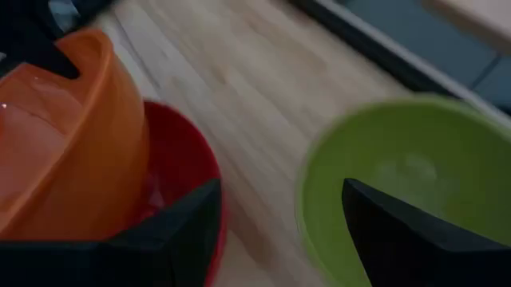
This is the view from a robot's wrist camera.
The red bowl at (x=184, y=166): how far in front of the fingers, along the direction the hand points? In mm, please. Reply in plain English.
Along where the gripper points, the separation between its tips and the red bowl at (x=184, y=166) is 169 millimeters.
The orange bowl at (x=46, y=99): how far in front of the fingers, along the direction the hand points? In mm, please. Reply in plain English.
Along where the gripper points, the separation between its tips and the orange bowl at (x=46, y=99) is 149 millimeters.
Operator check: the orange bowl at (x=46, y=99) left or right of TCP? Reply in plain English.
From the hand's current position, the orange bowl at (x=46, y=99) is to the left.
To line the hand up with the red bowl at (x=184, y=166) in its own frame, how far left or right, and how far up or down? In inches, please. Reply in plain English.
The in-plane displacement from the gripper axis to the red bowl at (x=184, y=166) amounts to 3.7 inches to the left and 2.7 inches down.
